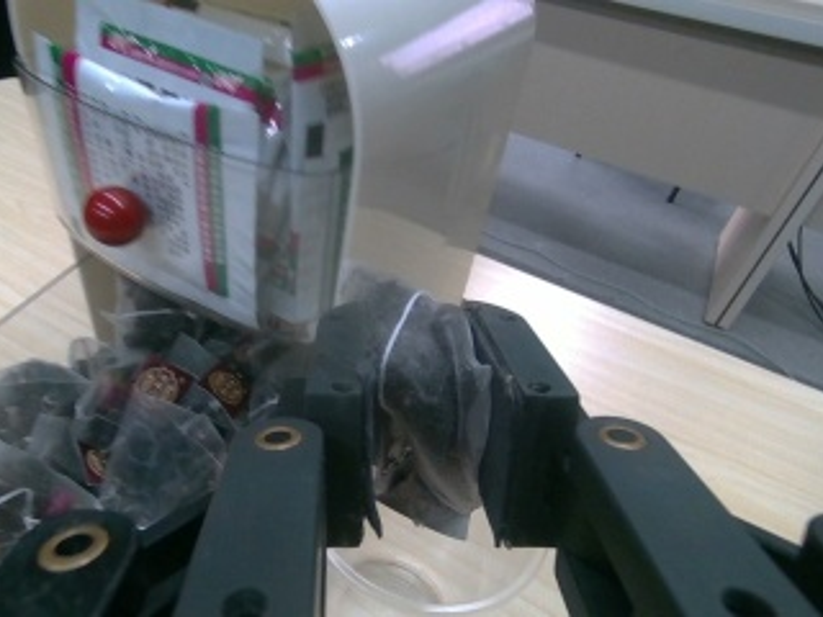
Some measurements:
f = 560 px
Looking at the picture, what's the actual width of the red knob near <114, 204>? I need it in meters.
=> 0.016 m
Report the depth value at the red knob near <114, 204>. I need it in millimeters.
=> 155 mm
